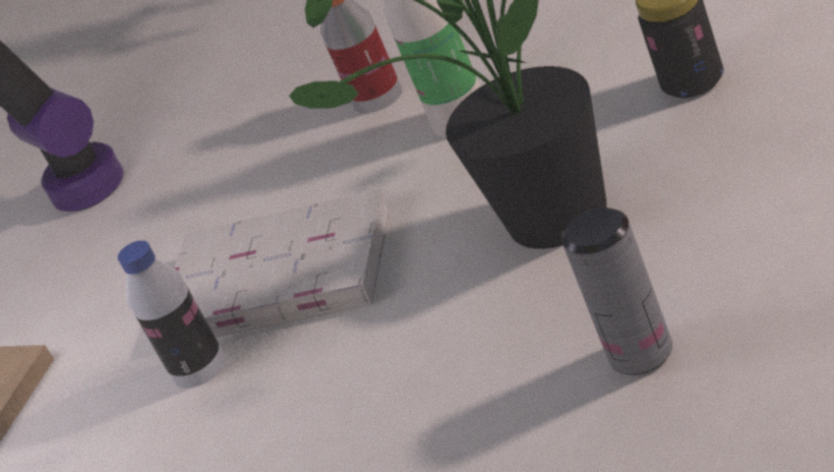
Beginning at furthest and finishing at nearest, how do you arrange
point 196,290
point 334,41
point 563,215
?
point 334,41 → point 196,290 → point 563,215

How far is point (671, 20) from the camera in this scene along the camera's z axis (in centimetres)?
167.0

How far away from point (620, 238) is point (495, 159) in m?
0.20

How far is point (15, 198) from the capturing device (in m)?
2.03

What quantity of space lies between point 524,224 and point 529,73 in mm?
137

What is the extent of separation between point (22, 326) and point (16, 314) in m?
0.03

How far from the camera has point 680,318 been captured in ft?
4.86

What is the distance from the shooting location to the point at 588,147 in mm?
1569

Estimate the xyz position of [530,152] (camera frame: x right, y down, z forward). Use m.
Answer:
(0.095, -0.069, 1.532)

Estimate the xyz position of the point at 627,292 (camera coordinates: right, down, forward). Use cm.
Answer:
(16.0, 4.3, 139.5)

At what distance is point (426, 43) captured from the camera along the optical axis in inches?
68.81

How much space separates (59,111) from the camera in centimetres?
189.8

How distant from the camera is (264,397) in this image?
159.1cm

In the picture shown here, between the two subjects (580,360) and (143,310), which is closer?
(580,360)

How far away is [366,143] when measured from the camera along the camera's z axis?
1.86 meters

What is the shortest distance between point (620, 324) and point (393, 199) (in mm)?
408

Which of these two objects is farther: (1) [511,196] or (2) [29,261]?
(2) [29,261]
